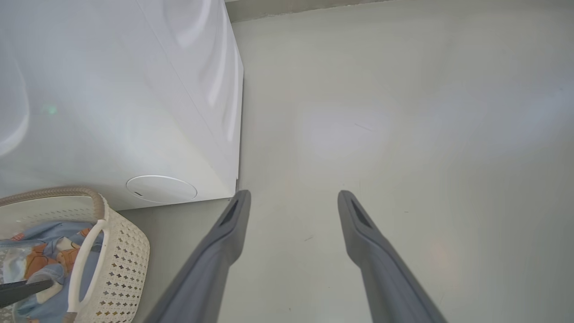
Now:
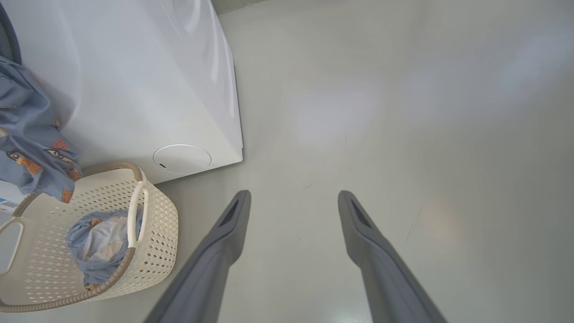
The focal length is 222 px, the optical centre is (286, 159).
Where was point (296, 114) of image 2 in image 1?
[306, 146]
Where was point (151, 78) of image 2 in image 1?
[117, 99]
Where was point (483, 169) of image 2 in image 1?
[528, 253]
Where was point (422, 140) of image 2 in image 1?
[455, 202]
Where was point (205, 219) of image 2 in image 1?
[179, 264]
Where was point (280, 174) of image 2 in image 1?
[277, 220]
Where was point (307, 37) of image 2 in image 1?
[329, 57]
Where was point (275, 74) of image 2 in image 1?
[288, 94]
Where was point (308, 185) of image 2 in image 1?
[310, 240]
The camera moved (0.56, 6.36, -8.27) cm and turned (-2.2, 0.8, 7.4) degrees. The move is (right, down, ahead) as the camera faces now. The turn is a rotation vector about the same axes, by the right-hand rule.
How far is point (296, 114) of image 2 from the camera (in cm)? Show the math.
Match in image 1: (306, 146)
Lens distortion: small
Corrected for the turn = (306, 146) rotated by (2.2, -0.8, -7.4) degrees = (301, 135)
Parallax in y = 135 - 114 = 21 px
Pixels from centre = 135 - 159 = -24 px
Depth = (focal length * move down - pixels from centre * move ahead) / parallax = (222 * 6.36 - (-24) * (-8.27)) / 21 = (1411.92 - 198.48) / 21 = 1213.44 / 21 = 57.8 cm
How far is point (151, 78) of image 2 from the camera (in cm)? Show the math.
Match in image 1: (117, 99)
Lens distortion: small
Corrected for the turn = (117, 99) rotated by (2.2, -0.8, -7.4) degrees = (103, 112)
Parallax in x = 103 - 151 = -48 px
Pixels from centre = 103 - 286 = -183 px
Depth = (focal length * move right - pixels from centre * move ahead) / parallax = (222 * 0.56 - (-183) * (-8.27)) / (-48) = (124.32 - 1513.41) / (-48) = -1389.09 / (-48) = 28.9 cm
